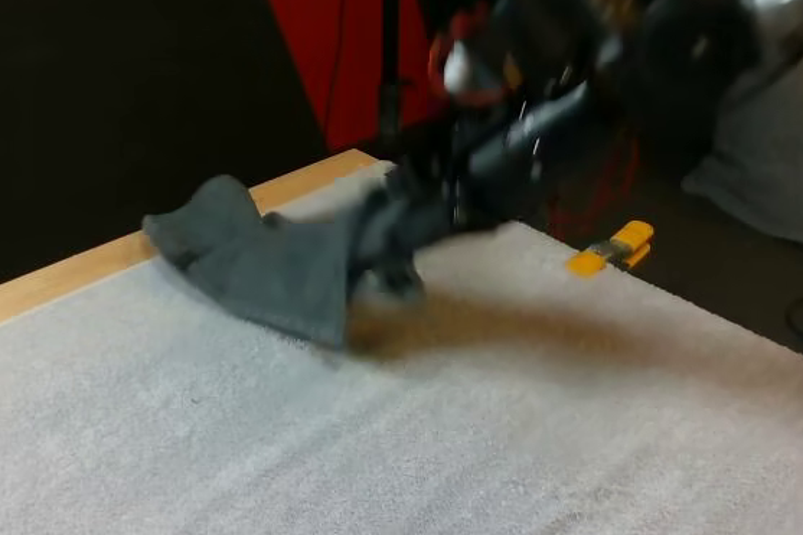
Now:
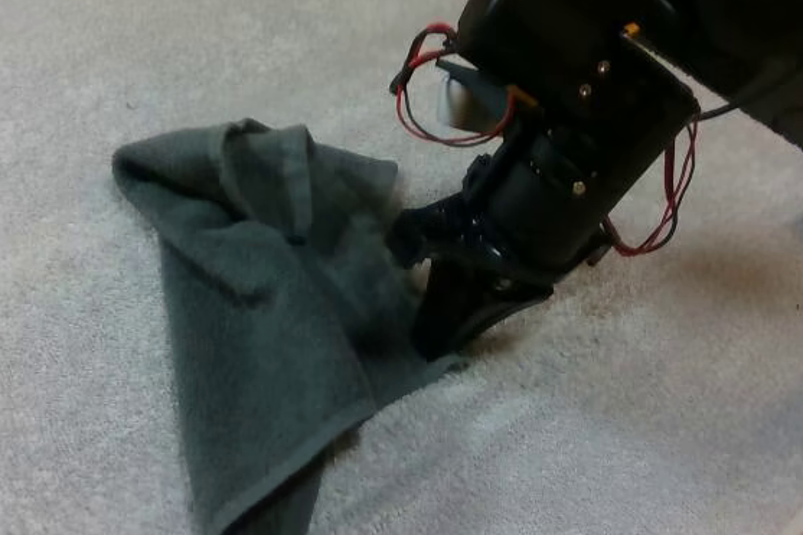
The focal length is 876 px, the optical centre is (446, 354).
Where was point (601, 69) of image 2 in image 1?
moved
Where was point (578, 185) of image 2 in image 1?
moved
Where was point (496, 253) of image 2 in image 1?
moved
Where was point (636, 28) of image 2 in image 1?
moved
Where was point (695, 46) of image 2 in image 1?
moved
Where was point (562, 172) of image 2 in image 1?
moved
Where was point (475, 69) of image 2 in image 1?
moved
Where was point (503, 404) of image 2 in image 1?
out of view
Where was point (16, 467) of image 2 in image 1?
out of view
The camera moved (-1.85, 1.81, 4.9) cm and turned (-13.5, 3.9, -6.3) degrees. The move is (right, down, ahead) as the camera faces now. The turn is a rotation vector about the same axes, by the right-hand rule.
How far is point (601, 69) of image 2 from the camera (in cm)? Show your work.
Same point in image 1: it moved, so can't triangulate
Depth by eye ≈ 34.1 cm
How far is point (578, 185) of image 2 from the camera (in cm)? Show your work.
Same point in image 1: it moved, so can't triangulate
Depth by eye ≈ 37.3 cm
